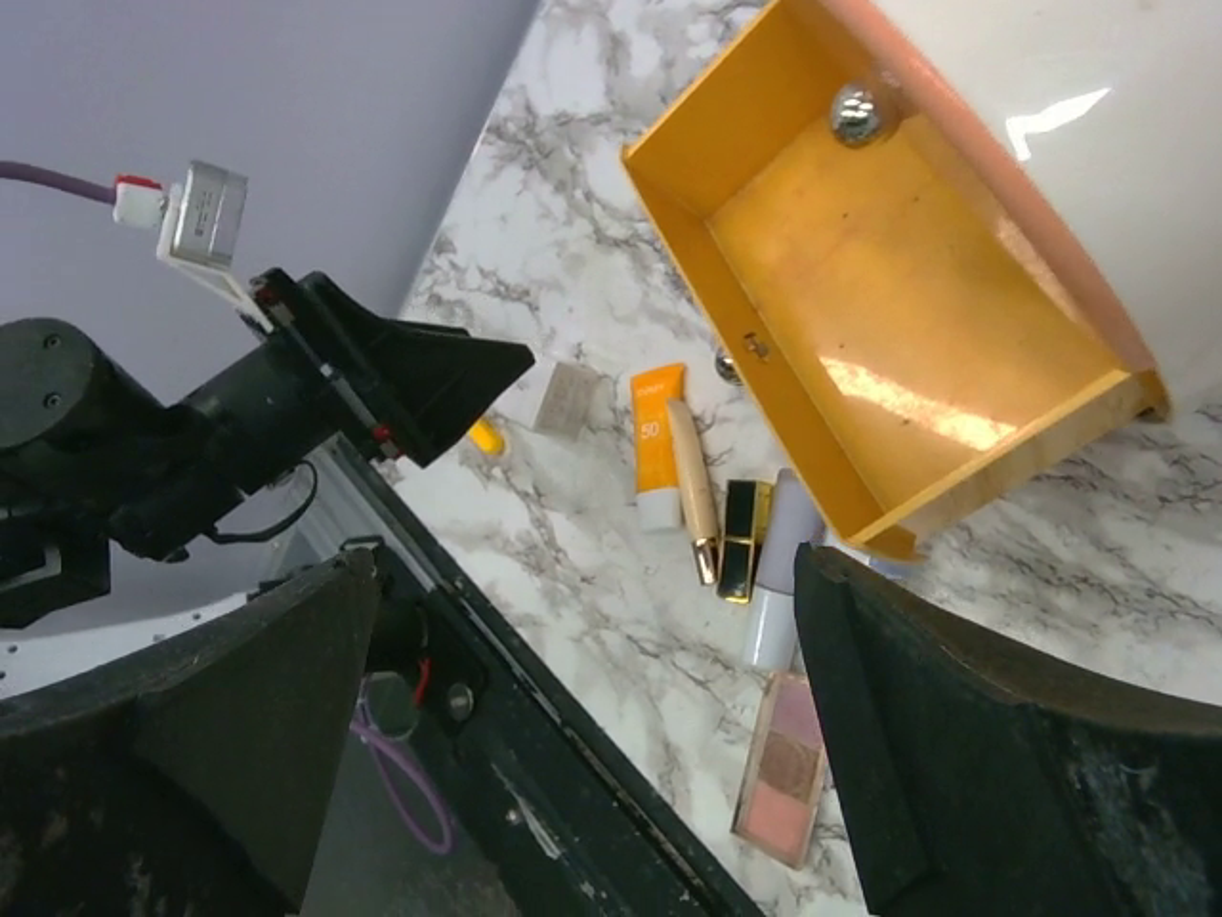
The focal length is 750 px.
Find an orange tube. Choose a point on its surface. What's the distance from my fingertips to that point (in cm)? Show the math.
Where the fingertips would meet: at (587, 562), depth: about 14.9 cm
Orange tube: at (655, 386), depth: about 52.9 cm
Forward = object depth - fingertip depth = 52.9 - 14.9 = 38.0 cm
Right of the fingertips: about 3.3 cm
Down from the fingertips: about -7.4 cm
Distance = sqrt(forward^2 + right^2 + down^2) = sqrt(38.0^2 + 3.3^2 + (-7.4)^2) = 38.9 cm
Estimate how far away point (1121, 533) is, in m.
0.354
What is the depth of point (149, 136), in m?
0.604
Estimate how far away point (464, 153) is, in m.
0.779
